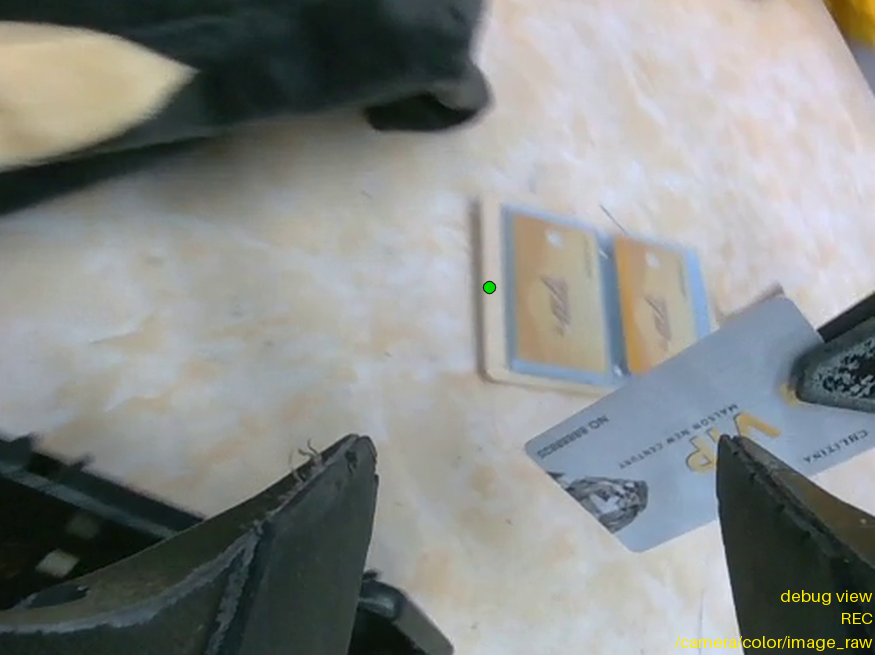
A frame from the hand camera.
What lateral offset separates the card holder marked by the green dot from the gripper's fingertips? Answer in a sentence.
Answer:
Laterally, the card holder marked by the green dot lies away from the gripper tips by 2.8 cm to the left.
